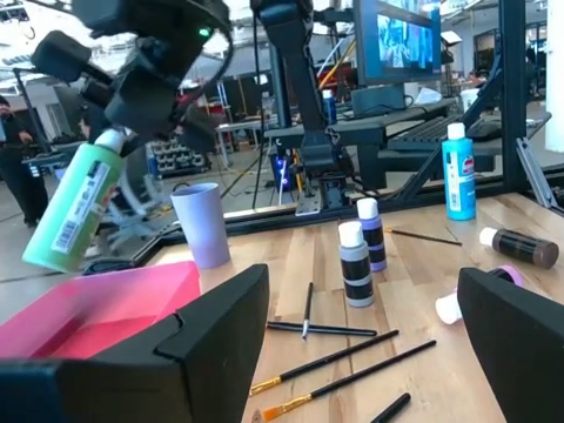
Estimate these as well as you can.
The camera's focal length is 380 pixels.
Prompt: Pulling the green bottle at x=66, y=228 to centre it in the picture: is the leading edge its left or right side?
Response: right

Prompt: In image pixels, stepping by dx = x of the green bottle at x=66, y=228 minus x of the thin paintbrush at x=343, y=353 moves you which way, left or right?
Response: left

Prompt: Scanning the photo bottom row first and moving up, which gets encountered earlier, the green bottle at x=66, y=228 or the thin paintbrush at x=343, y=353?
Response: the thin paintbrush

